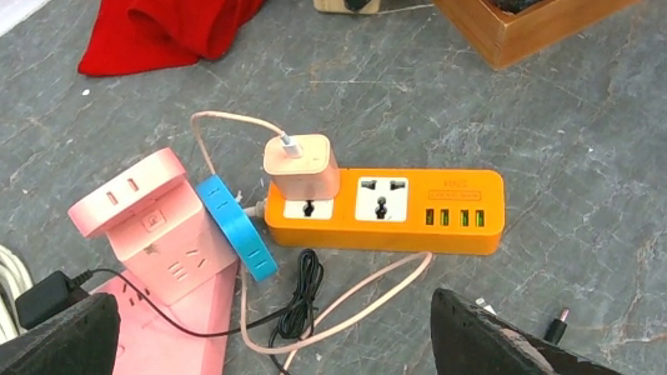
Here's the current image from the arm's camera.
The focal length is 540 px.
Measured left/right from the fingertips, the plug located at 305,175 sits 2 cm right.
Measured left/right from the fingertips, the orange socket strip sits 8 cm right.
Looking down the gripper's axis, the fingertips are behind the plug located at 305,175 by 16 cm.
